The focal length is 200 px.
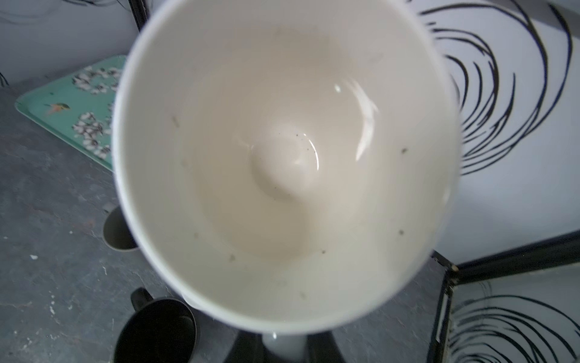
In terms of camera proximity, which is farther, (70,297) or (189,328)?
(70,297)

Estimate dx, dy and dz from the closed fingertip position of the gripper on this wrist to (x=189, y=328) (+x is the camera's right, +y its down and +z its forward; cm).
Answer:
(-12.4, 13.3, 17.6)

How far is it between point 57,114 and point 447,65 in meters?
0.83

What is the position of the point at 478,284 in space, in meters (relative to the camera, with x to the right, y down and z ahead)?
(0.429, 0.214, 0.446)

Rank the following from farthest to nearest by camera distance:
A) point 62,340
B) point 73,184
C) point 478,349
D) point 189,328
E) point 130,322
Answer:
point 73,184, point 478,349, point 62,340, point 189,328, point 130,322

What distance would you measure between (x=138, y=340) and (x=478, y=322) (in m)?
0.58

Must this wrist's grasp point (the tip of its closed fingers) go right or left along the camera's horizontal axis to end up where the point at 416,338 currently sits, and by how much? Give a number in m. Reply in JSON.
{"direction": "right", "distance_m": 0.251}

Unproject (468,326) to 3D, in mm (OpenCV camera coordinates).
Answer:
(373, 275, 409)

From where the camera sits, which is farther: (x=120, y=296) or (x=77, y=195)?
(x=77, y=195)

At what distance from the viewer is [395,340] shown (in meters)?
0.37

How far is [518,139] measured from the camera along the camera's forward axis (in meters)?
0.31

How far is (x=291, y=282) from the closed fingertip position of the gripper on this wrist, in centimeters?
3.7

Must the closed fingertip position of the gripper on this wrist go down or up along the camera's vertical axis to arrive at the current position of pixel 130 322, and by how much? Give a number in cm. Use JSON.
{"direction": "down", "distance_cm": 10.9}

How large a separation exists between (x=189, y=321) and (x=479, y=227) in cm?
54.8

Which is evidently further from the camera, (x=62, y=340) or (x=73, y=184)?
(x=73, y=184)

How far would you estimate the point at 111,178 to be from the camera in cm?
43.9

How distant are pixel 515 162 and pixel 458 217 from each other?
0.14 meters

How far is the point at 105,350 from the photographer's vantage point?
0.30 metres

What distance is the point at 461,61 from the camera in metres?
0.30

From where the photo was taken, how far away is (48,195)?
0.40 m

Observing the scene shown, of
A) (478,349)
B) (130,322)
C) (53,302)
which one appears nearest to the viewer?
(130,322)

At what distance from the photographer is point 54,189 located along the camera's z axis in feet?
1.33

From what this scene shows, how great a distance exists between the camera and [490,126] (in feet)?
1.05

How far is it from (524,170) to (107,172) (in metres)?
0.78

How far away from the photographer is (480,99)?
1.017 ft

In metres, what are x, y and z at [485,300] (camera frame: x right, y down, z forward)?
(0.411, 0.228, 0.411)

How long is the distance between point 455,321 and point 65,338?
2.338 feet
